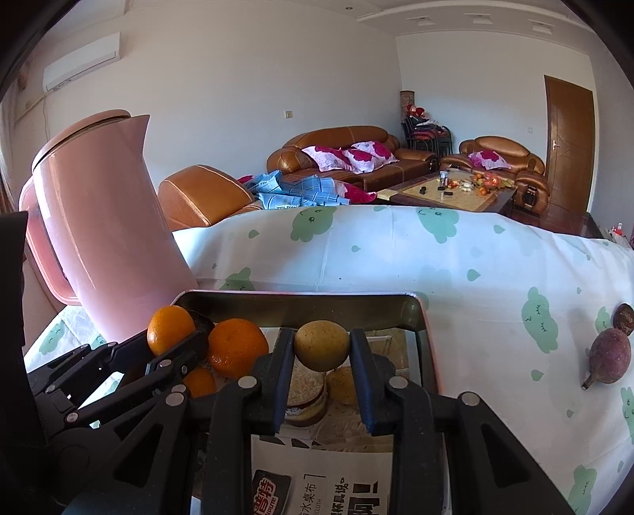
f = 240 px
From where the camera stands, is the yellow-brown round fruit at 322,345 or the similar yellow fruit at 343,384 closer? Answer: the yellow-brown round fruit
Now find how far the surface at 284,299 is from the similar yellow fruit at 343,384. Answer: about 8 cm
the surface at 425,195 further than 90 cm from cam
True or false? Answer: true
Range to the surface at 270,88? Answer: about 206 cm
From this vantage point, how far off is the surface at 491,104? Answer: about 237 cm
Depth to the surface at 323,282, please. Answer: about 23 cm
